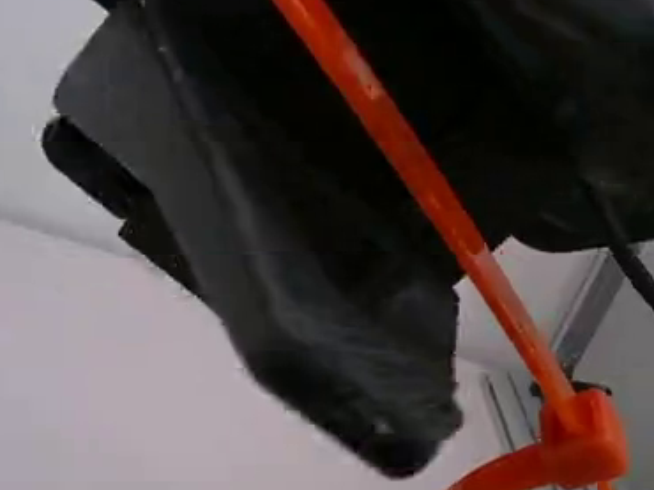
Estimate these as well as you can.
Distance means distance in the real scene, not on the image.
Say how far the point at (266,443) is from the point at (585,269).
Approx. 49.1 centimetres.
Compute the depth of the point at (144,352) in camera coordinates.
Approx. 73.7 centimetres.
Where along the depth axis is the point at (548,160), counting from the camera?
Approx. 11.9 centimetres.
